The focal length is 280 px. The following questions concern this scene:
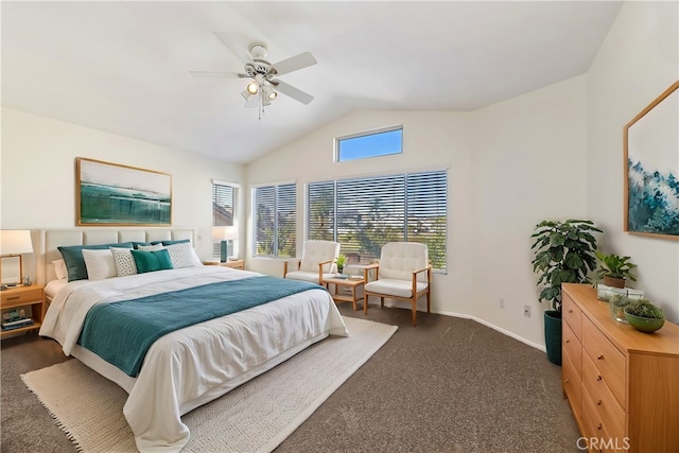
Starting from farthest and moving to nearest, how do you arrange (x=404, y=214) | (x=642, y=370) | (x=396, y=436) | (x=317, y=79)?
(x=404, y=214)
(x=317, y=79)
(x=396, y=436)
(x=642, y=370)

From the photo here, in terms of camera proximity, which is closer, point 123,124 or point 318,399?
point 318,399

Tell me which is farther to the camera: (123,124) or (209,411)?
(123,124)

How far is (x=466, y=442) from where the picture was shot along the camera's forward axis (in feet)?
5.58

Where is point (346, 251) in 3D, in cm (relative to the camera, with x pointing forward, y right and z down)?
(502, 12, 45)

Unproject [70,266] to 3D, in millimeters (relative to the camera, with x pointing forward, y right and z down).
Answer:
(3211, -3059, 459)

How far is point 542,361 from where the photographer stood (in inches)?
106

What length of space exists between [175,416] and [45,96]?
12.1ft

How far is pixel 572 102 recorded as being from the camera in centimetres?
288

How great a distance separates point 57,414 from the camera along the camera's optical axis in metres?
1.90

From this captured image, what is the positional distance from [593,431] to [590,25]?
9.15 ft

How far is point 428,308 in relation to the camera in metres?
4.07

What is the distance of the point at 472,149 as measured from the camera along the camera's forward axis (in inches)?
151

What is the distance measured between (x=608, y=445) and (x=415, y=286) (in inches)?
91.6

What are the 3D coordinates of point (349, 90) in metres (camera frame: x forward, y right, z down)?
(3.91, 0.14, -1.88)

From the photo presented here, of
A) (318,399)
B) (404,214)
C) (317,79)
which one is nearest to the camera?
(318,399)

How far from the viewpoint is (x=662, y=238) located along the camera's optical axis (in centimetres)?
155

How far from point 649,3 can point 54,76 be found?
490cm

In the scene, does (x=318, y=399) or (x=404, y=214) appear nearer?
(x=318, y=399)

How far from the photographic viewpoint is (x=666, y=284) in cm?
154

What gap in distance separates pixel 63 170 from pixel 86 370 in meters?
2.61

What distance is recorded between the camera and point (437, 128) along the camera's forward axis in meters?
4.09

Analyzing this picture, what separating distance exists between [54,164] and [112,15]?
2211mm
